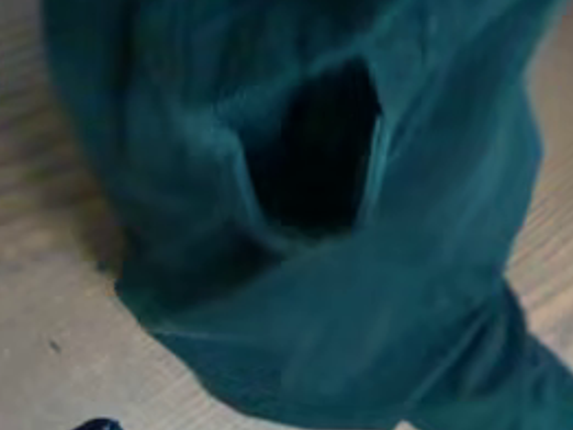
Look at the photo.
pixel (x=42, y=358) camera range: 32.7 centimeters
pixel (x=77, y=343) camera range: 33.1 centimeters
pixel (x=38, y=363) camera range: 32.6 centimeters
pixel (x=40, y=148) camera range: 35.3 centimeters
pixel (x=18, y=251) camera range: 33.8 centimeters
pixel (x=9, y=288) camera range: 33.2 centimeters
